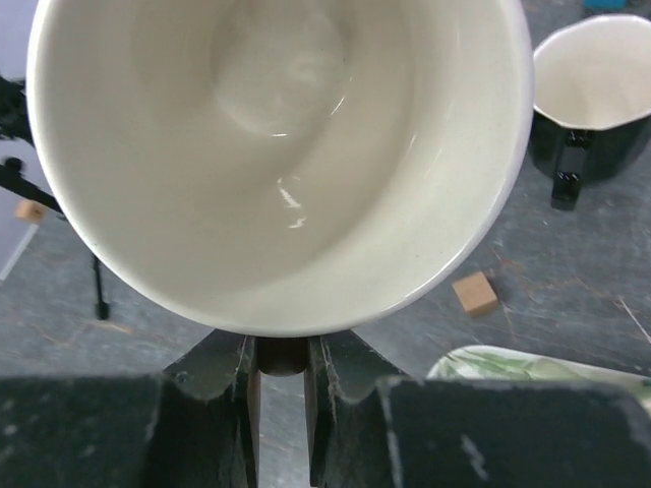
closest to cam between pixel (247, 455) and pixel (357, 42)?
Options: pixel (357, 42) | pixel (247, 455)
pixel (247, 455)

depth of pixel (264, 133)
Options: 13 centimetres | 7 centimetres
13 centimetres

What is the depth value of pixel (546, 217)?
Options: 4 centimetres | 19 centimetres | 9 centimetres | 38 centimetres
38 centimetres

Q: distance between pixel (570, 52) and pixel (264, 133)?
Options: 26 centimetres | 56 centimetres
26 centimetres

Which one's nearer, pixel (120, 90) or pixel (241, 65)?
Options: pixel (120, 90) | pixel (241, 65)
pixel (120, 90)

